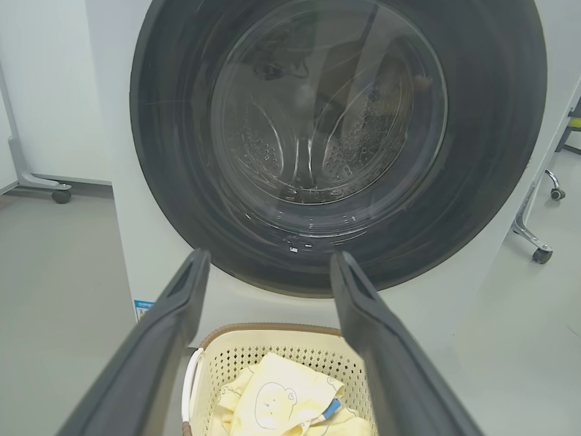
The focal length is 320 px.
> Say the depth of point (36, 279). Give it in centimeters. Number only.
72.2
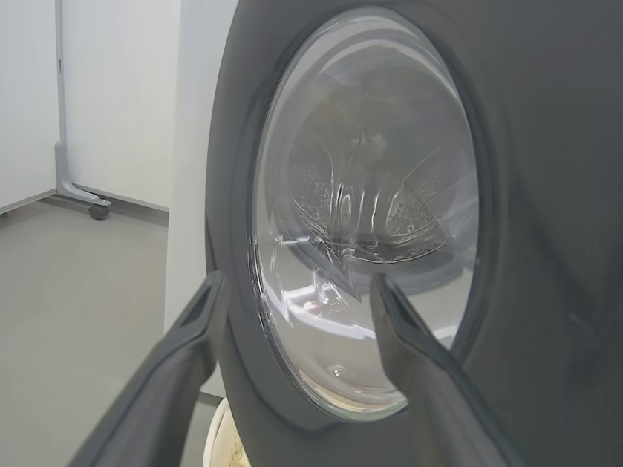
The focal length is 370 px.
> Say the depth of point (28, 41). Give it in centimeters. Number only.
89.9
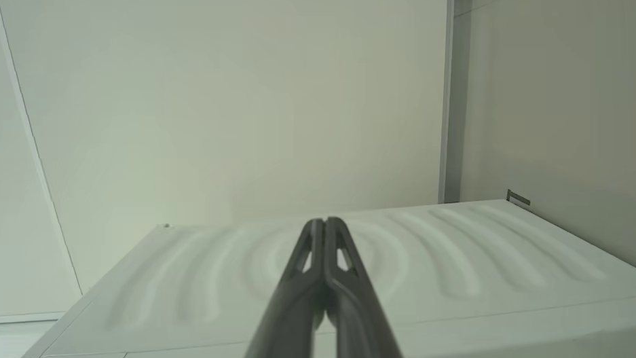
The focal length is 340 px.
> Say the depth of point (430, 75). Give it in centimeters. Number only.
86.7
